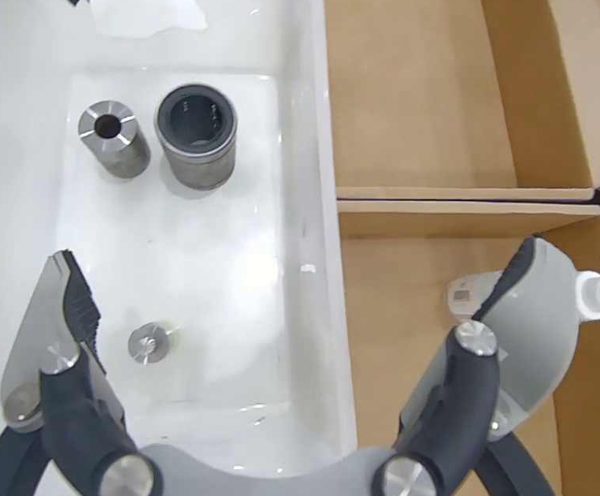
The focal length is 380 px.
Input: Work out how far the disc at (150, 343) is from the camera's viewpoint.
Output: ~22.9 centimeters.
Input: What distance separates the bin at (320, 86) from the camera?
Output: ~21.9 centimeters.
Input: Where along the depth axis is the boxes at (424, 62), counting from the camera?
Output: ~34.4 centimeters.
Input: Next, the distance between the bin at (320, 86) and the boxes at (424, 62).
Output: ~18.1 centimeters.
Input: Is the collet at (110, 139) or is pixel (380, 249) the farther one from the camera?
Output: Pixel (380, 249).
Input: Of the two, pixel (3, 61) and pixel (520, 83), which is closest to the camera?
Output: Pixel (3, 61).
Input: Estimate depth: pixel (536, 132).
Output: ~31.8 centimeters.
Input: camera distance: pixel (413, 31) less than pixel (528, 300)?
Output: No.
